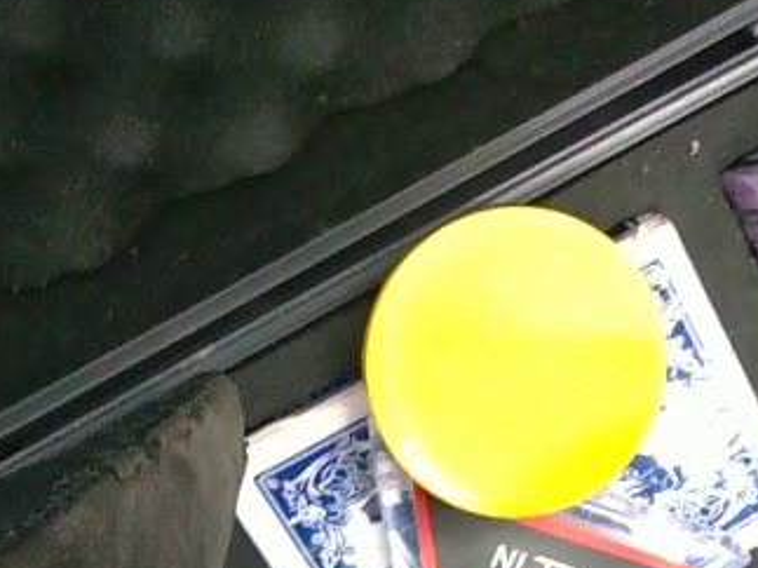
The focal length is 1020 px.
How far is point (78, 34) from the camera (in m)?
0.144
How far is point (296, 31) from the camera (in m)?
0.157
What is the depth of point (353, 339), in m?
0.176
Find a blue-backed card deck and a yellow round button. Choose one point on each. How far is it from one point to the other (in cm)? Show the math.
Blue-backed card deck: pixel (310, 512), depth: about 17.5 cm
Yellow round button: pixel (517, 341), depth: about 16.4 cm
Gap across the image: about 4.7 cm
Depth gap = 17.5 - 16.4 = 1.1 cm
Total distance = sqrt(gap across the image^2 + depth gap^2) = sqrt(4.7^2 + 1.1^2) = 4.8 cm
